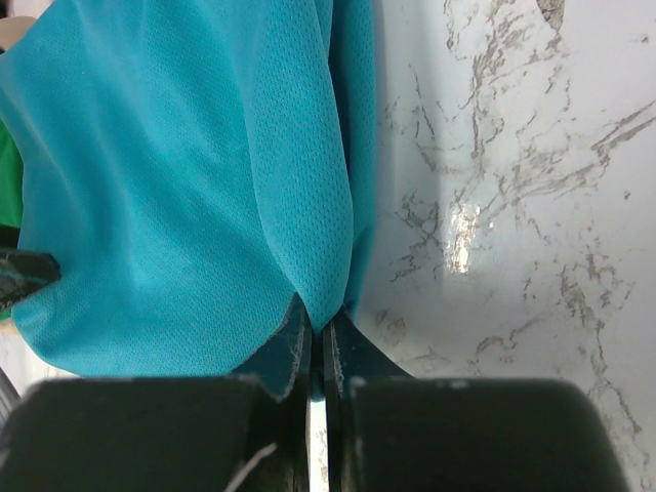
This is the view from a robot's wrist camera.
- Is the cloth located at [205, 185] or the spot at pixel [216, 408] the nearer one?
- The spot at pixel [216, 408]
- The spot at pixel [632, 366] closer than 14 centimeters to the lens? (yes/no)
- Yes
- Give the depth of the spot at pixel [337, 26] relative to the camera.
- Around 13.0 centimeters
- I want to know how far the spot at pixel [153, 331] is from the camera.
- Around 16.6 centimeters
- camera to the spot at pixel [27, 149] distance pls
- Around 20.3 centimeters
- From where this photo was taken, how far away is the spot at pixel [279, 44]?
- Around 11.6 centimeters
